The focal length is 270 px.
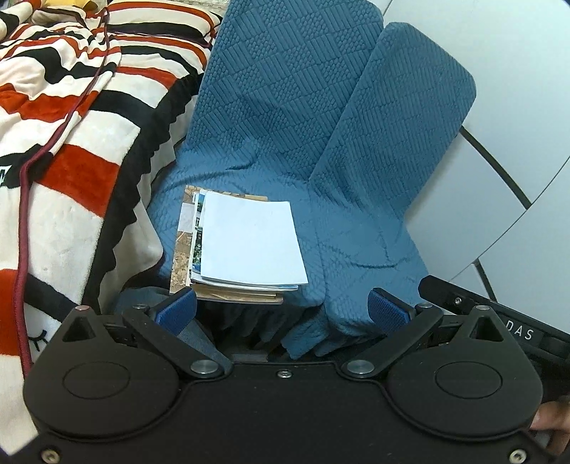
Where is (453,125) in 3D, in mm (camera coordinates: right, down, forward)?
(494, -294, 627)

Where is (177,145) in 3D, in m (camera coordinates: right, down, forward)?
(-0.281, -0.212, 0.645)

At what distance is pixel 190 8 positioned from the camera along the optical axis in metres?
0.924

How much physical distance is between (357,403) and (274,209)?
0.505 meters

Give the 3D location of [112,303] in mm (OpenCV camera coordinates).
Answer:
(-267, 121, 340)

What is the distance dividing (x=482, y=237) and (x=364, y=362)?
79.5 centimetres

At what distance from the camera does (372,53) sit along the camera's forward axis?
50.5cm

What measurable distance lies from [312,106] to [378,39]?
9.58 inches

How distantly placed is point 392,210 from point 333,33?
564 mm

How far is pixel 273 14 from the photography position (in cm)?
46.4

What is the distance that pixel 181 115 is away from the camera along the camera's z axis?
59.6 cm

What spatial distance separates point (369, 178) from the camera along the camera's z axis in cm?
74.0

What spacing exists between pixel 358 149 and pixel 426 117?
8.73 inches

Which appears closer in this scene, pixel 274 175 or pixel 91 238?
pixel 91 238

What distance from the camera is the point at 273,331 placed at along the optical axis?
577 millimetres

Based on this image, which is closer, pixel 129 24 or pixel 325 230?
pixel 325 230

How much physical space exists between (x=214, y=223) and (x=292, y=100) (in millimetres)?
364

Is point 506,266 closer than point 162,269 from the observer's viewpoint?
No

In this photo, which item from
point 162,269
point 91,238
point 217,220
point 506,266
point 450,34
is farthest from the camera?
point 450,34

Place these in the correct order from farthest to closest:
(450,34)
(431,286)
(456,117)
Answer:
(450,34) → (456,117) → (431,286)

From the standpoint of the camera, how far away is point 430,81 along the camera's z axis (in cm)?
54.4

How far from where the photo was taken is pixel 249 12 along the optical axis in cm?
45.7

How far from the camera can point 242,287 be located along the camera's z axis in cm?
40.2
